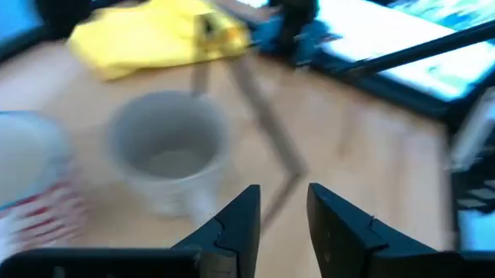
jaw tip to the grey mug at (167, 154) distance: 23.1 cm
